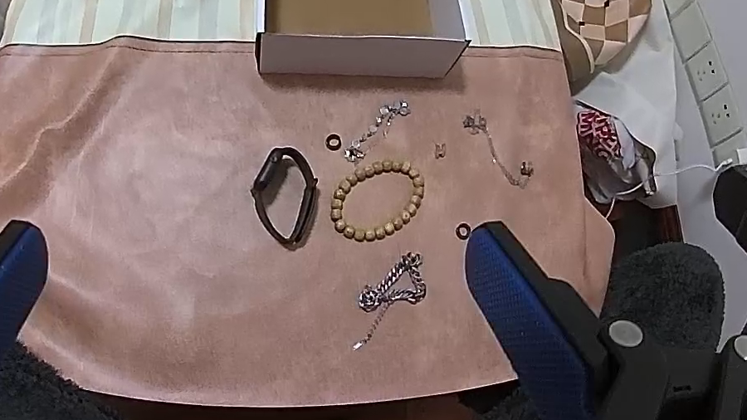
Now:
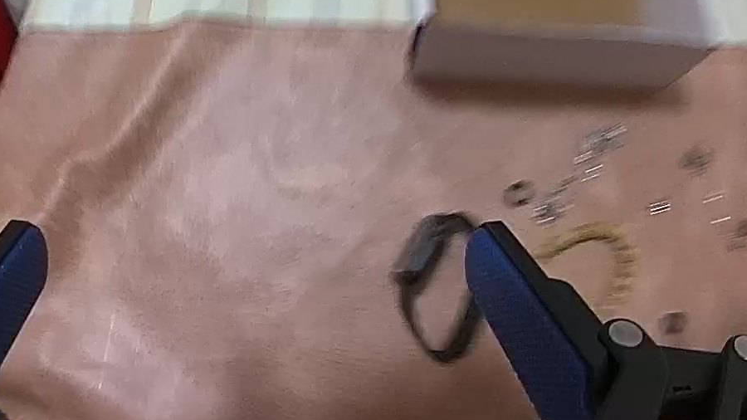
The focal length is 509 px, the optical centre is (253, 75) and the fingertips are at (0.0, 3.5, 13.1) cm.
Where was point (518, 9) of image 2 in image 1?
[336, 28]
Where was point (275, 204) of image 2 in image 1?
[175, 151]
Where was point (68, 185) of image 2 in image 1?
[42, 144]
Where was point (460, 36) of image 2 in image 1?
[283, 42]
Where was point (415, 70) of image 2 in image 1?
[261, 66]
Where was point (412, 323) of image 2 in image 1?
[267, 221]
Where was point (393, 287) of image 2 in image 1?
[252, 197]
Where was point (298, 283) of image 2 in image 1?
[192, 198]
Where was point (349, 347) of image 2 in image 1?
[227, 237]
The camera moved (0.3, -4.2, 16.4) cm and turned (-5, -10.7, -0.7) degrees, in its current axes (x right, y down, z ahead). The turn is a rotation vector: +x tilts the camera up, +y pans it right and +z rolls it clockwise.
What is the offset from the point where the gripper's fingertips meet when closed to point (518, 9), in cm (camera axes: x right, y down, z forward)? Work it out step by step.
In image 1: (336, 28)
Lens distortion: too large to triangulate
Depth: about 28.1 cm
Right of the camera: about 16.2 cm
Down from the camera: about -4.0 cm
From the fingertips = (right, down, depth) - fingertips = (16.2, -4.0, 28.1) - (0.0, 3.5, 13.1) = (16.2, -7.5, 15.0) cm
Would the fingertips close on that exact spot? no
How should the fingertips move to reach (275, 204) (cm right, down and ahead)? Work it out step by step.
In image 1: (175, 151)
Lens distortion: small
Without the rotation = (175, 151) rotated by (5, 10.7, 0.7) degrees = (270, 105)
Disparity in y = 105 - 204 = -99 px
Pixels from centre = 105 - 75 = 30 px
Depth = (focal length * move down - pixels from centre * move ahead) / disparity = (509 * (-4.2) - 30 * 16.4) / (-99) = (-2137.8 - 492) / (-99) = -2629.8 / (-99) = 26.6 cm
Right of the camera: about 1.1 cm
Down from the camera: about 6.9 cm
From the fingertips = (right, down, depth) - fingertips = (1.1, 6.9, 26.6) - (0.0, 3.5, 13.1) = (1.1, 3.4, 13.5) cm
Would the fingertips close on that exact spot? no
